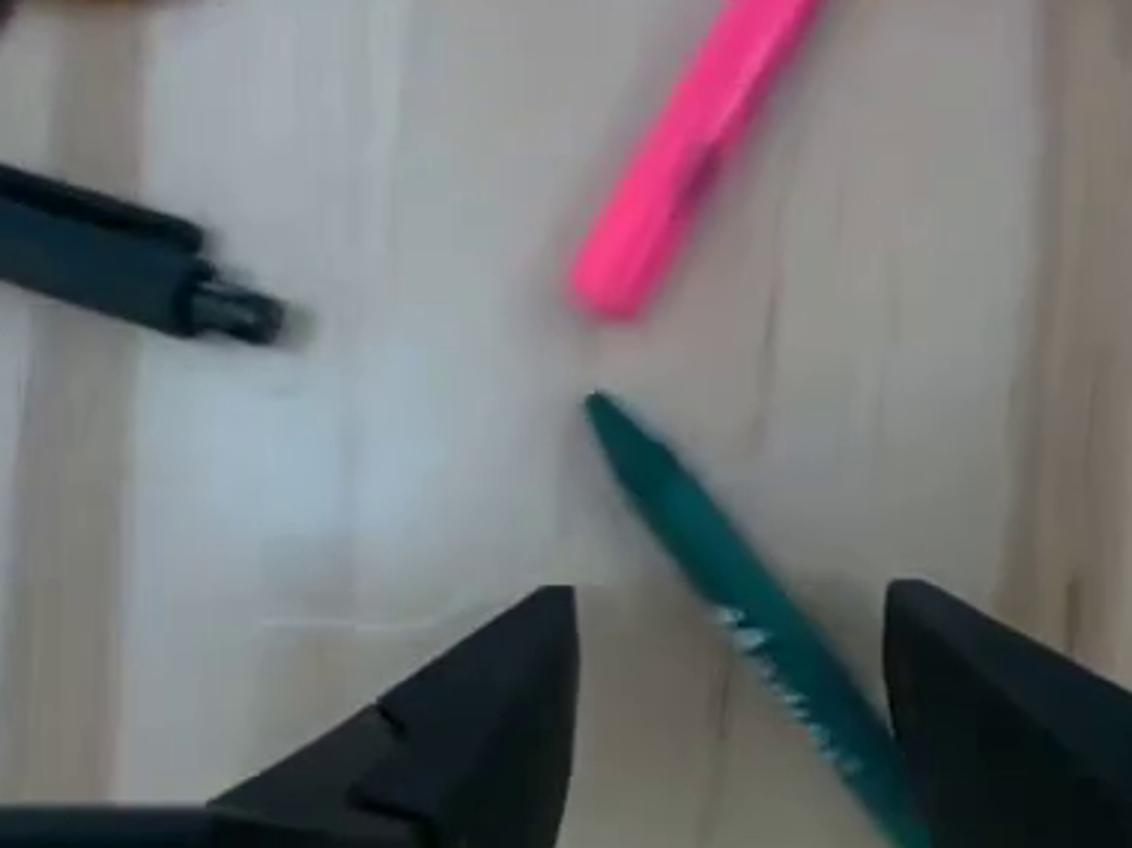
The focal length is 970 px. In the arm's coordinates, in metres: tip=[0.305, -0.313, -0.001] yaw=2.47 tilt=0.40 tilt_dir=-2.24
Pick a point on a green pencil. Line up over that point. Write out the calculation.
Green pencil: pixel (772, 631)
Spot straight below the gripper: (735, 629)
Gap right in the picture ~ 0.004 m
Gap up in the picture ~ 0.000 m
Picture right, in the arm's axes = (cos(yaw), sin(yaw)) = (cos(2.47), sin(2.47)) = (-0.783, 0.622)
Picture up, in the arm's axes = (-sin(yaw), cos(yaw)) = (-0.622, -0.783)
Move = gap right * picture right + gap up * picture up = 0.004 * (-0.783, 0.622) + 0.000 * (-0.622, -0.783) = (-0.003, 0.002) m
New position = tip + move = (0.305, -0.313) + (-0.003, 0.002) = (0.302, -0.311) m
Length of the move = sqrt((-0.003)**2 + 0.002**2) = 0.004 m
Lined up before the move (within 0.02 m)? 0.004 < 0.02, so yes
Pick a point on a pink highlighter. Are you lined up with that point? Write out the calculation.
Pink highlighter: pixel (625, 276)
Spot straight below the gripper: (735, 629)
Gap right in the picture ~ -0.013 m
Gap up in the picture ~ 0.041 m
Picture right, in the arm's axes = (cos(yaw), sin(yaw)) = (cos(2.47), sin(2.47)) = (-0.783, 0.622)
Picture up, in the arm's axes = (-sin(yaw), cos(yaw)) = (-0.622, -0.783)
Move = gap right * picture right + gap up * picture up = -0.013 * (-0.783, 0.622) + 0.041 * (-0.622, -0.783) = (-0.015, -0.040) m
New position = tip + move = (0.305, -0.313) + (-0.015, -0.040) = (0.290, -0.353) m
Length of the move = sqrt((-0.015)**2 + (-0.040)**2) = 0.043 m
Lined up (within 0.02 m)? 0.043 >= 0.02, so no
